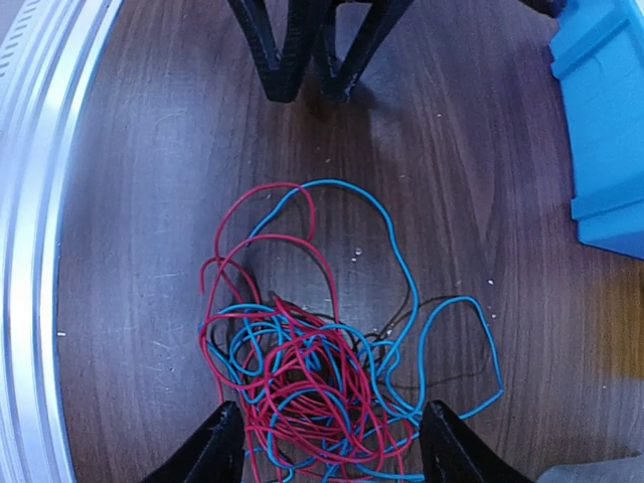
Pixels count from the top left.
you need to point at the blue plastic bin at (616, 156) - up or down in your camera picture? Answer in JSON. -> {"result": "up"}
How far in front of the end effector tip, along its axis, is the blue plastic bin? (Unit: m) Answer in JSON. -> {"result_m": 0.126}
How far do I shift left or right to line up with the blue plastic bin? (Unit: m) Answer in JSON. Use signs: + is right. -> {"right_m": 0.206}
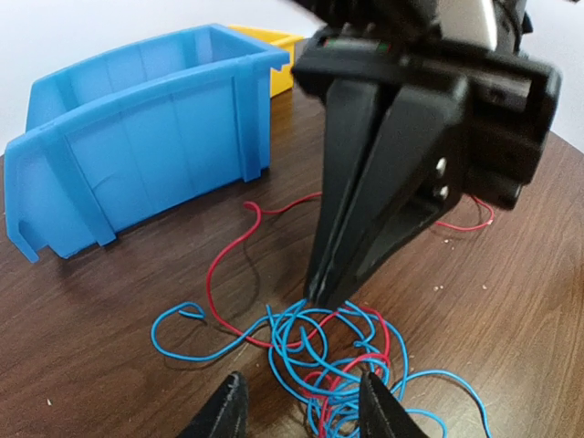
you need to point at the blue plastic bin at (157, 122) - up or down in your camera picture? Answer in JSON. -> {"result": "up"}
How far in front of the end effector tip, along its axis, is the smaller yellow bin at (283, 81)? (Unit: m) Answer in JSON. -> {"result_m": 0.365}
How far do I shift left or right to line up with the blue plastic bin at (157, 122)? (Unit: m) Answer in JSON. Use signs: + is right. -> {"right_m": -0.099}
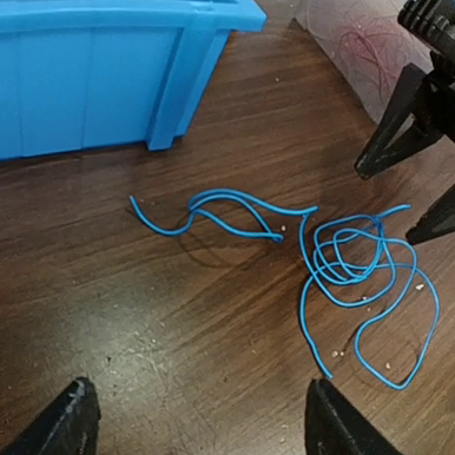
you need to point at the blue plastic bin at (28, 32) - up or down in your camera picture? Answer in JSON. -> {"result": "up"}
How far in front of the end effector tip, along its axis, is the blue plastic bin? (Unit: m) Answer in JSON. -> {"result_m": 0.110}
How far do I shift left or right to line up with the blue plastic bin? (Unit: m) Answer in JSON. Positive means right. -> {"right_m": -0.078}
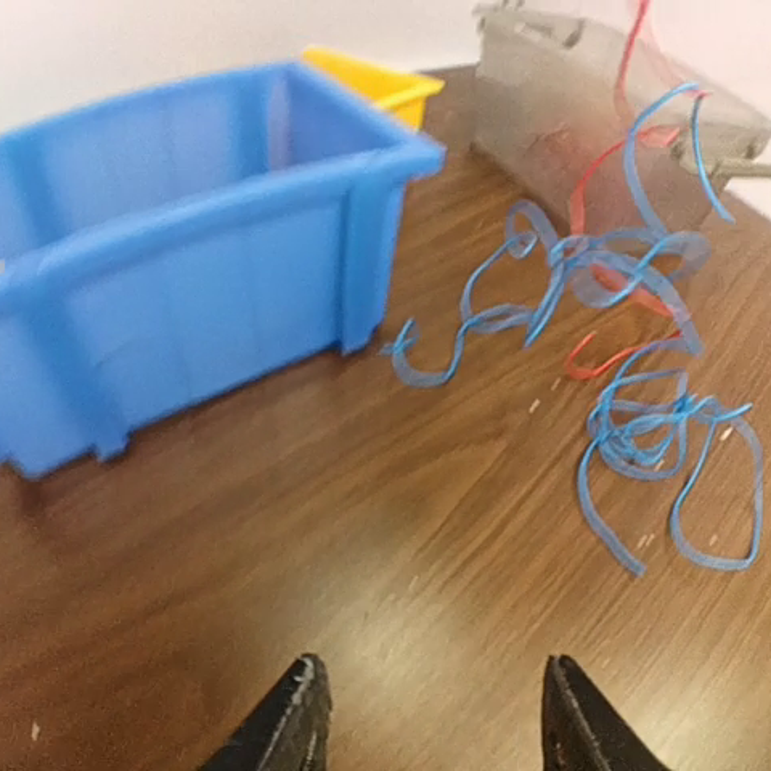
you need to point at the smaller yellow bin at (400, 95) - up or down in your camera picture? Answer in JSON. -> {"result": "up"}
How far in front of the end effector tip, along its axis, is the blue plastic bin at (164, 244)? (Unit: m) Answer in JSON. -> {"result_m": 0.118}
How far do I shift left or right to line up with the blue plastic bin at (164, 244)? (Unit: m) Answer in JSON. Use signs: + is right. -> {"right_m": -0.098}
